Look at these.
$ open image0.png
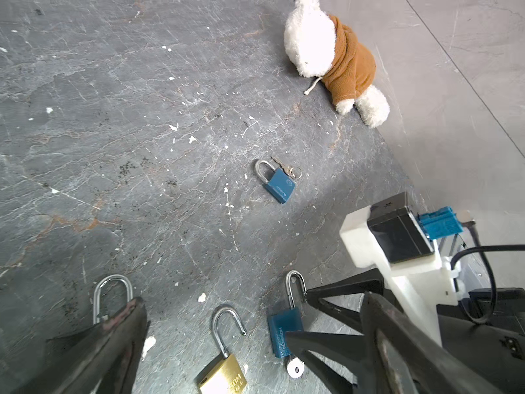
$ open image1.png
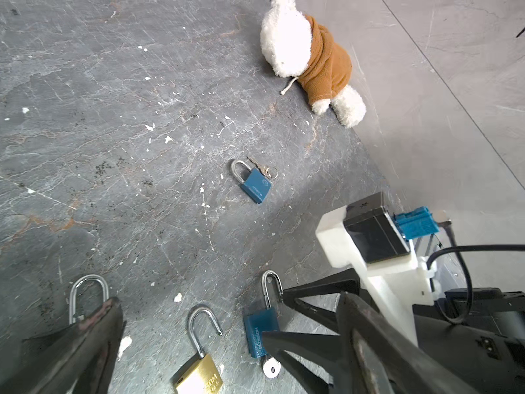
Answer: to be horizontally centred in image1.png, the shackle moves right.
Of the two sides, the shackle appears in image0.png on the left.
